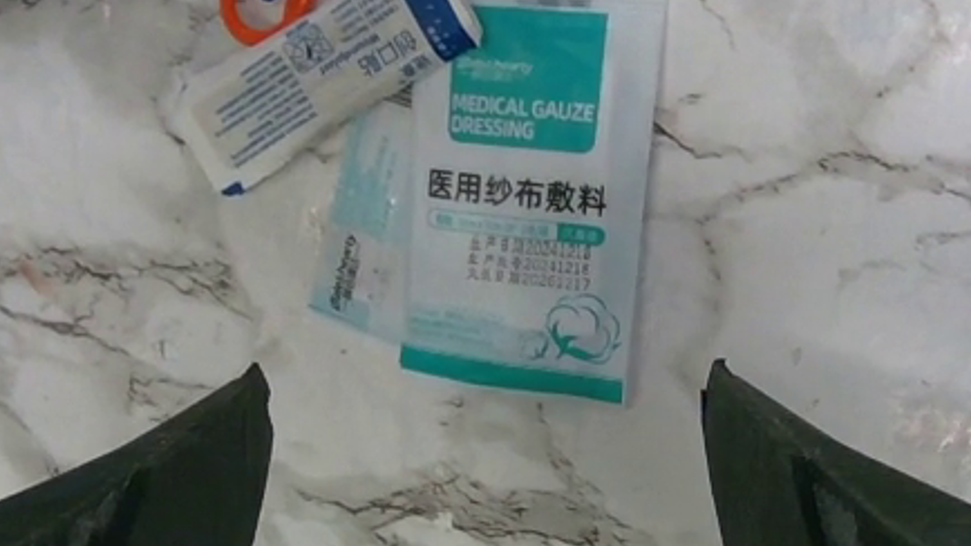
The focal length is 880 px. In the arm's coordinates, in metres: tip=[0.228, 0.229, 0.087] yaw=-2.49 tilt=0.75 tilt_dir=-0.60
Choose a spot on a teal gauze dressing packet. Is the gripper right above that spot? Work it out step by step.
Teal gauze dressing packet: pixel (538, 124)
Going straight down, the gripper lands at: (573, 321)
Gap right in the picture ≈ -0.008 m
Gap up in the picture ≈ 0.047 m
Picture right, in the arm's axes = (cos(yaw), sin(yaw)) = (cos(-2.49), sin(-2.49)) = (-0.795, -0.606)
Picture up, in the arm's axes = (-sin(yaw), cos(yaw)) = (0.606, -0.795)
Move = gap right * picture right + gap up * picture up = -0.008 * (-0.795, -0.606) + 0.047 * (0.606, -0.795) = (0.035, -0.033) m
Goal = tip + move = (0.228, 0.229) + (0.035, -0.033) = (0.263, 0.196) m
Distance to move = sqrt(0.035^2 + (-0.033)^2) = 0.048 m
Lined up (within 0.02 m)? 0.048 >= 0.02, so no
